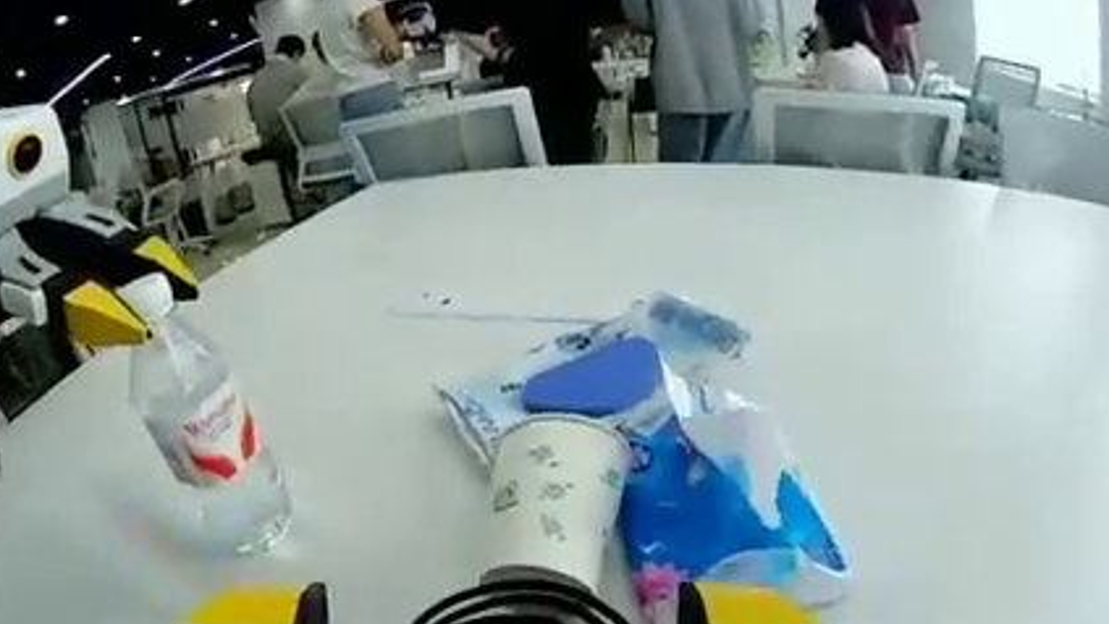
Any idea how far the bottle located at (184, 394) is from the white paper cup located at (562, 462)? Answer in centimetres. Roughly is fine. roughly 19 centimetres
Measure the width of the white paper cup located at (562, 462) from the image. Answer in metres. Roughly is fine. roughly 0.06 metres
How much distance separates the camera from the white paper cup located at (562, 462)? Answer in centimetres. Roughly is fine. roughly 26 centimetres
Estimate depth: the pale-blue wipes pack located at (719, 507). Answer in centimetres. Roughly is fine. roughly 24 centimetres
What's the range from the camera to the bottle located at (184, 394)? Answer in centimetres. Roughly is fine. roughly 25 centimetres
